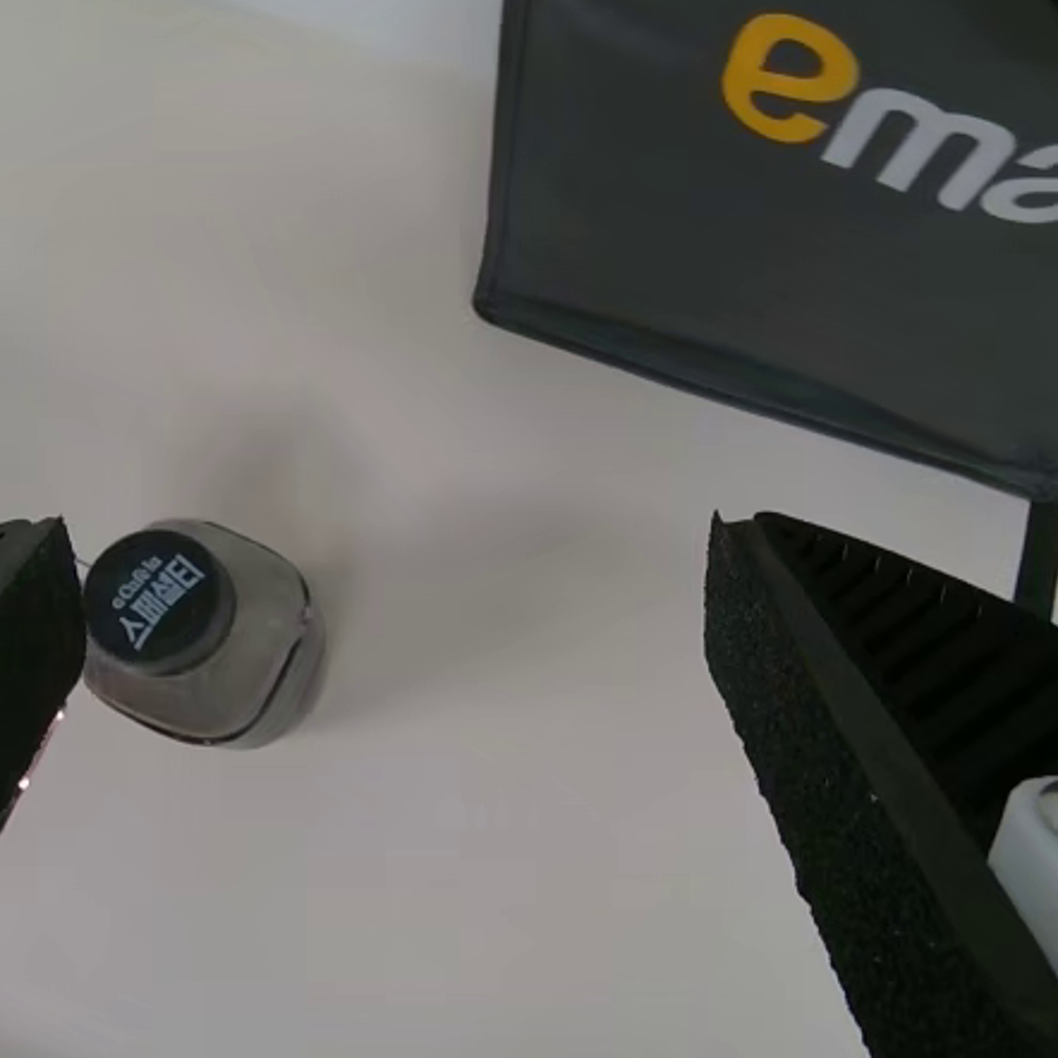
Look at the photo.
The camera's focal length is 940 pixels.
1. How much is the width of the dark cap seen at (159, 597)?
about 1.6 in
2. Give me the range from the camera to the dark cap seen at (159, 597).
about 10.2 in
